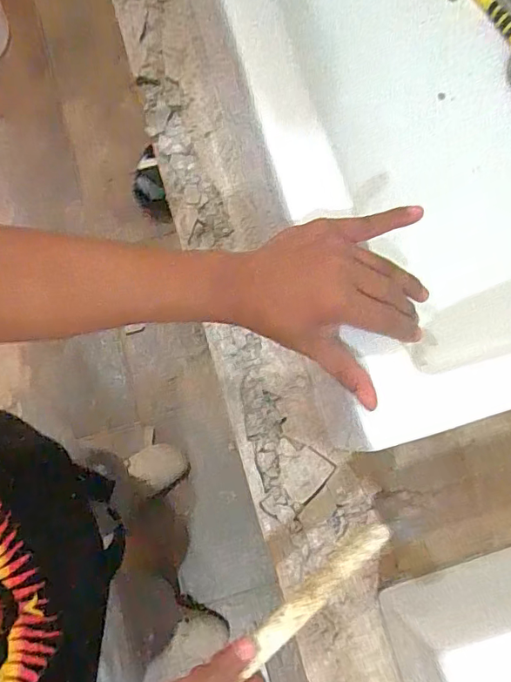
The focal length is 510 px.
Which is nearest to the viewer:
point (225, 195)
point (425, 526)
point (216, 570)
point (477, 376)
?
point (477, 376)

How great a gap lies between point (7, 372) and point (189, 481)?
53.9 cm

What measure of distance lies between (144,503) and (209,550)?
0.640ft

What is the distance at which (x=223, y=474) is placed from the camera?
124.9 centimetres

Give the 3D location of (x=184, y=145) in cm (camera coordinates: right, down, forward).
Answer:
(-7.5, -20.4, 53.9)

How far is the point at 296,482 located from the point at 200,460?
32.42 inches

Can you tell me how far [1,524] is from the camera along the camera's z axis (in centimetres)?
35.2

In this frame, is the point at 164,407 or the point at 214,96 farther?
the point at 164,407

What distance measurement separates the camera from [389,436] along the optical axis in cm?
33.6

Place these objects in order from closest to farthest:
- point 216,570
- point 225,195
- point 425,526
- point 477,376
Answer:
1. point 477,376
2. point 425,526
3. point 225,195
4. point 216,570

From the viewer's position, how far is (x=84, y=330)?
0.336 metres

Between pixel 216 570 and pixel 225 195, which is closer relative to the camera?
pixel 225 195

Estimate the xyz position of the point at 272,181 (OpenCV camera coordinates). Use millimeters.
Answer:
(17, -161, 523)

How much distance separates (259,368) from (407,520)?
19.7 centimetres

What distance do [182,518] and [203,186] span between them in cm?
91.4

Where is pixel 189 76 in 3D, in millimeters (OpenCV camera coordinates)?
(-71, -282, 551)

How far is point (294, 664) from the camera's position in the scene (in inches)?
44.95

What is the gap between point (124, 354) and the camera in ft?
4.332

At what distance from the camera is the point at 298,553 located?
1.491 ft

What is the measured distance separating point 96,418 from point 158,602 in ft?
1.514

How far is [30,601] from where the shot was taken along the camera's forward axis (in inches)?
13.71

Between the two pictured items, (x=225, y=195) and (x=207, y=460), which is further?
(x=207, y=460)

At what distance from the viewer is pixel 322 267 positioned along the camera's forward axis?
304 millimetres
